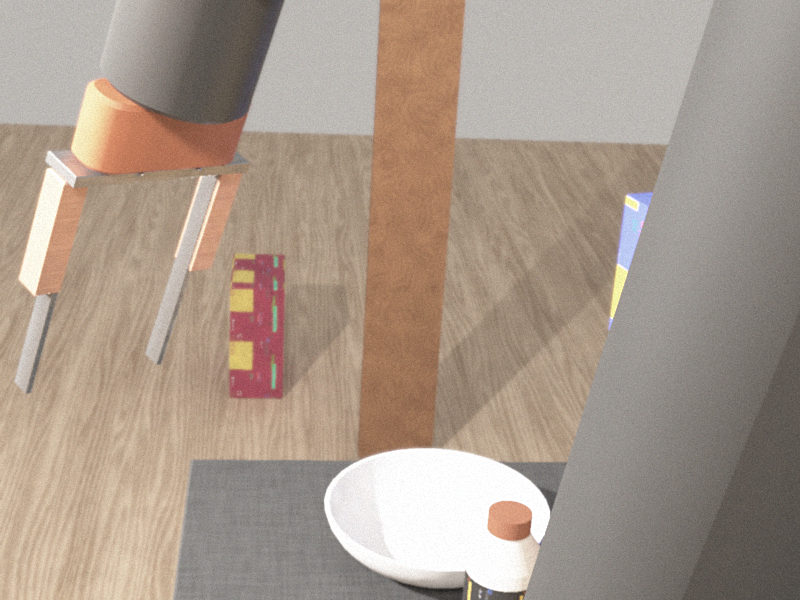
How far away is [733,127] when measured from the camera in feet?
0.904

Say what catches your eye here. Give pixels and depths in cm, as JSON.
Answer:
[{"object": "bottle", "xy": [502, 554], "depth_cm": 85.7}]

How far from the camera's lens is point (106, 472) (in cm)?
285.4

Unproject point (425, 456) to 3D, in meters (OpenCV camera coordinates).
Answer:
(0.021, 0.128, 1.070)

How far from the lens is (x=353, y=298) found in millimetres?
3818

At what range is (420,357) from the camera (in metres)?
2.882

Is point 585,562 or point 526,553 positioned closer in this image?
point 585,562

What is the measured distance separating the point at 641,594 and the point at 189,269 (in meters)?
0.398

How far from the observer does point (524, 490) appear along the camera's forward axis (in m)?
1.034

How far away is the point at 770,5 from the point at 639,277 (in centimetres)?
7.6

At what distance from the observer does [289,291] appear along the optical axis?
3.840 meters

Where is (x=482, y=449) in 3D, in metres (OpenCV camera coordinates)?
(0.192, 0.348, 3.040)

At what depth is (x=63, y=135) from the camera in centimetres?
515.9

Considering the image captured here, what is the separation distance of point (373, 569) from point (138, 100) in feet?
1.570

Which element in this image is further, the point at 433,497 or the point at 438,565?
the point at 433,497

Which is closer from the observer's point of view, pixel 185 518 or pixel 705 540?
pixel 705 540

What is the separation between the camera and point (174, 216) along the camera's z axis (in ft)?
14.352

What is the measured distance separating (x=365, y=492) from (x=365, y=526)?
3.2 cm
